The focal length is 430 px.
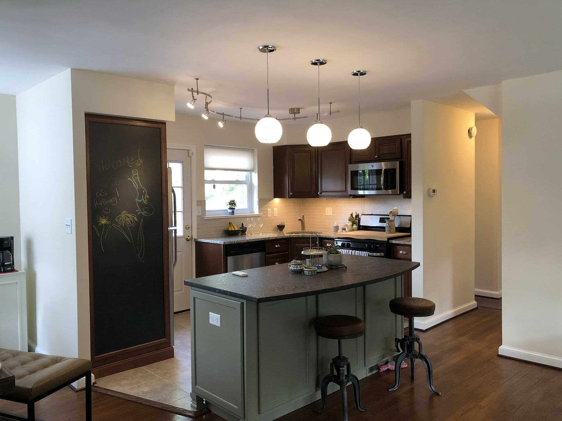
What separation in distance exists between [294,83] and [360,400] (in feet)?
8.95

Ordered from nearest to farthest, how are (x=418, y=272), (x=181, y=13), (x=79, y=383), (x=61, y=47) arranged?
(x=181, y=13) < (x=61, y=47) < (x=79, y=383) < (x=418, y=272)

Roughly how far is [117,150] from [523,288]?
383 centimetres

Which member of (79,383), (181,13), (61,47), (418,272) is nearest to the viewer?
(181,13)

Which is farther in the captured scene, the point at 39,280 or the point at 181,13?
the point at 39,280

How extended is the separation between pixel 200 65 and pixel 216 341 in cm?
209

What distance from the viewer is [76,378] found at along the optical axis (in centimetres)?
269

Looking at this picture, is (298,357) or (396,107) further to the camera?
(396,107)

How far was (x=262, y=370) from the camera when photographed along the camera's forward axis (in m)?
2.72

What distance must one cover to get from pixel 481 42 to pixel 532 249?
1962mm

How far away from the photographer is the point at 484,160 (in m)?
6.32

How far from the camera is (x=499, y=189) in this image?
6172 millimetres

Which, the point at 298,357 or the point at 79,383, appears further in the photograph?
the point at 79,383

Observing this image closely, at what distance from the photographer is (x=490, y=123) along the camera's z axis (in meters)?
6.19

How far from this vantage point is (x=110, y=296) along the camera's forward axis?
3.68 m

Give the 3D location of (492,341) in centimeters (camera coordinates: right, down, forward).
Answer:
(218, 135, 443)

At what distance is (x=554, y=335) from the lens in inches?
147

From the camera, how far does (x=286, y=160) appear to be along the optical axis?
629 cm

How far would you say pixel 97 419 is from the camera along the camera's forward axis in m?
2.95

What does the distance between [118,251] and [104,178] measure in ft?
2.08

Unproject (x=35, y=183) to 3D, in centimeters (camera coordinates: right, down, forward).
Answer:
(-231, -26, 404)

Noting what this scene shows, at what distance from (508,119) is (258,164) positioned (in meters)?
3.37

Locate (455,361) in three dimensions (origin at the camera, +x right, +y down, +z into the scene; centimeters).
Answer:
(158, 137, 390)
